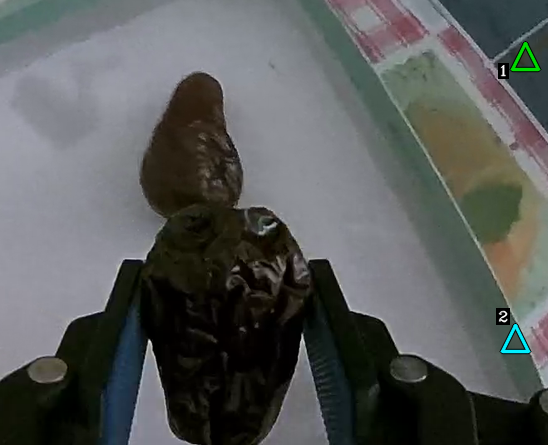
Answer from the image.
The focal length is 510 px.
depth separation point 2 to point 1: 6 centimeters.
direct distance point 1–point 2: 14 centimeters.
